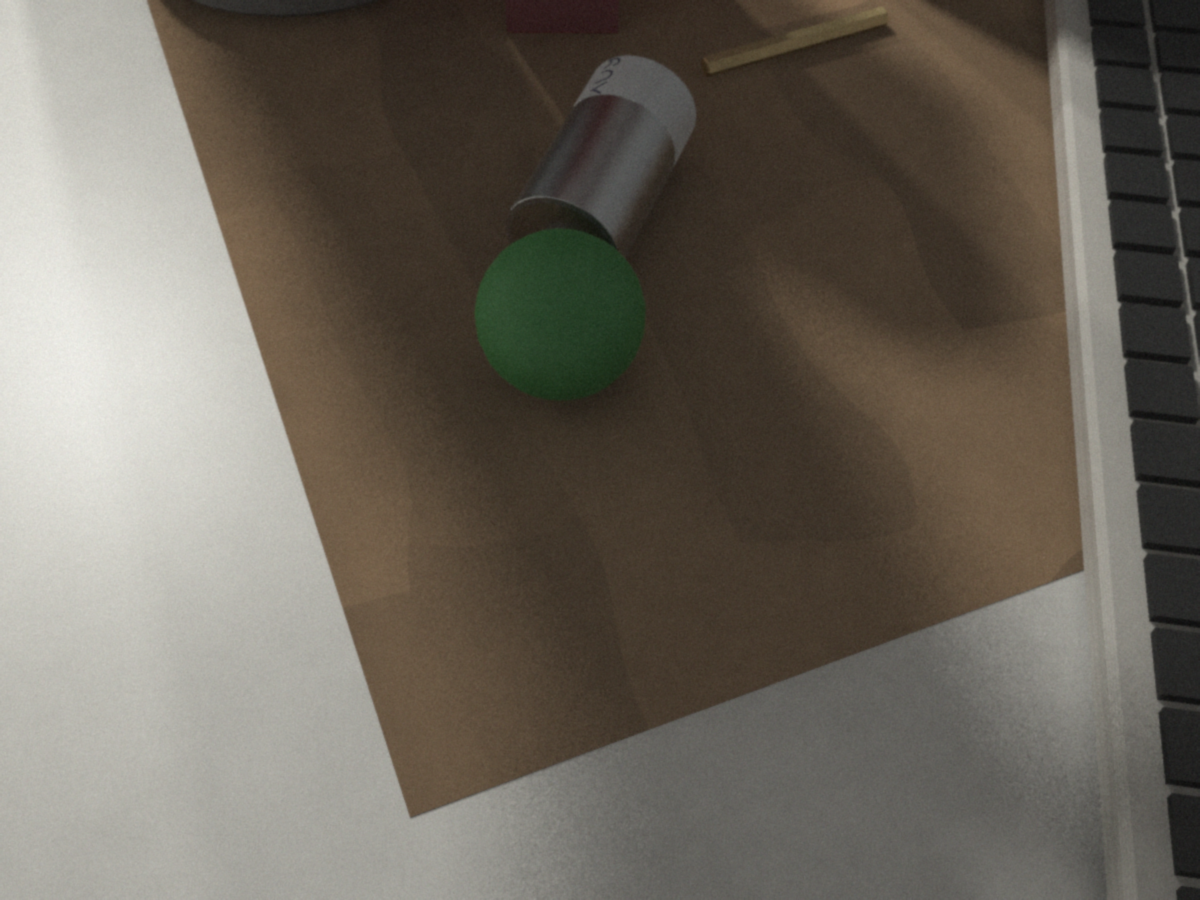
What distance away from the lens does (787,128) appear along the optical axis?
0.414 metres

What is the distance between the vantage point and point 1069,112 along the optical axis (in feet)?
1.310

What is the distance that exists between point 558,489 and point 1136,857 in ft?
0.499

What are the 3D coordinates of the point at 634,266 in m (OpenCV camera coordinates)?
(0.010, -0.051, 0.380)

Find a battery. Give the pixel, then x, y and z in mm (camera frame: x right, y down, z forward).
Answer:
[609,155], at (3, -78, 360)

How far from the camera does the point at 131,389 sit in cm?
35.4

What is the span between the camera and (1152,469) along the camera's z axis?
1.055ft

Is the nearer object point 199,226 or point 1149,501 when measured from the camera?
point 1149,501

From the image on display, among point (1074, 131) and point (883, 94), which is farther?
point (883, 94)

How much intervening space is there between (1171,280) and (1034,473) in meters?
0.066

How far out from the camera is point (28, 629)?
31.4cm

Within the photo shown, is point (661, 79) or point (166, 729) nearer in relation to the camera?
point (166, 729)

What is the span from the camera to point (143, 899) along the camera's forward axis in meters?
0.279

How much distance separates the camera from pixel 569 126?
0.370m

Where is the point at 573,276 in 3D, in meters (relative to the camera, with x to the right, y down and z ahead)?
(-0.006, -0.041, 0.322)

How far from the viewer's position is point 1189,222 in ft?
1.209

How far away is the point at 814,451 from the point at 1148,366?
0.085m

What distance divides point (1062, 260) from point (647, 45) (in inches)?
5.82
